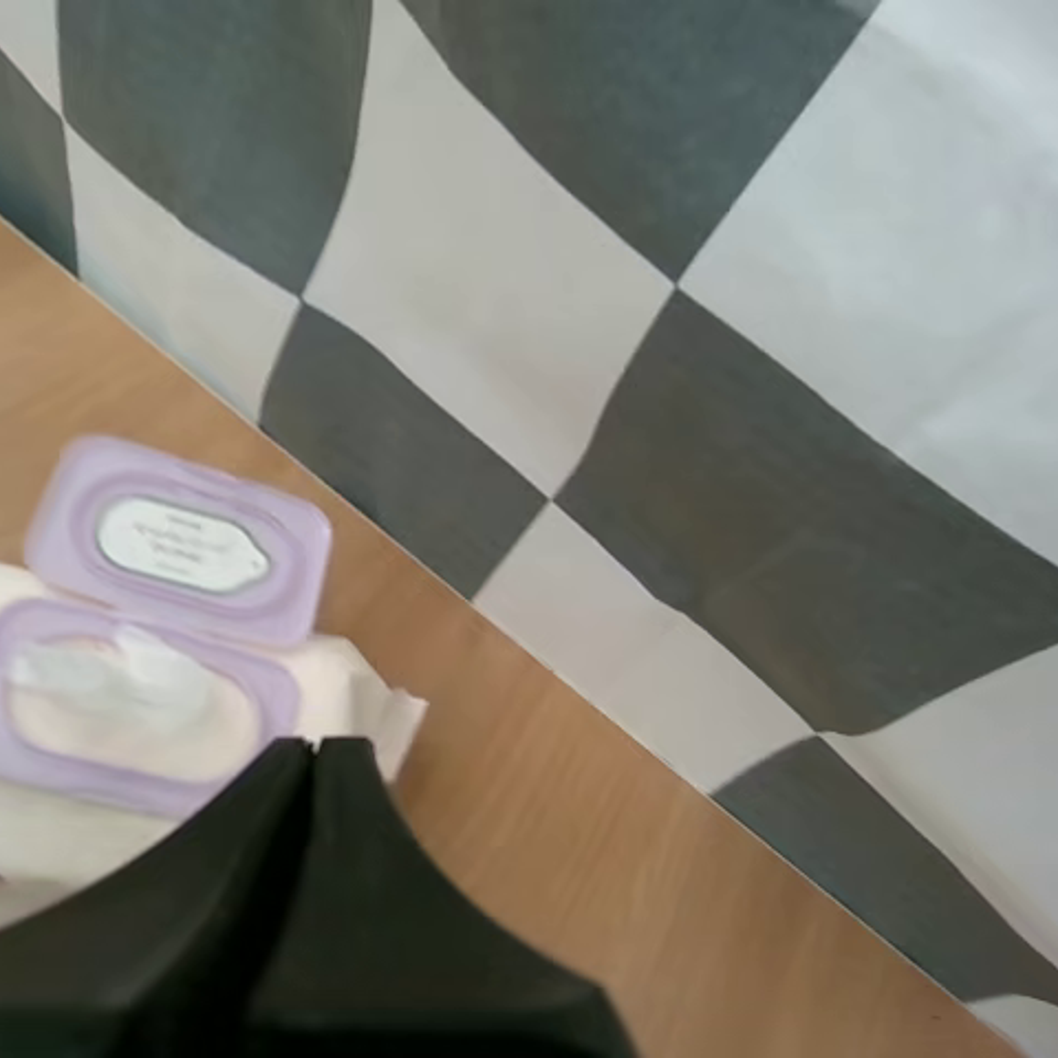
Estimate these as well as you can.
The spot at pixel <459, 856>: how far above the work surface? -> 0 millimeters
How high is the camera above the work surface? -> 371 millimeters
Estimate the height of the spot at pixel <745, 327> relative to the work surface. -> 235 millimeters
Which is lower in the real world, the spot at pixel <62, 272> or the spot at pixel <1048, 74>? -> the spot at pixel <62, 272>
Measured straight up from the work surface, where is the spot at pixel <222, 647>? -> 73 millimeters
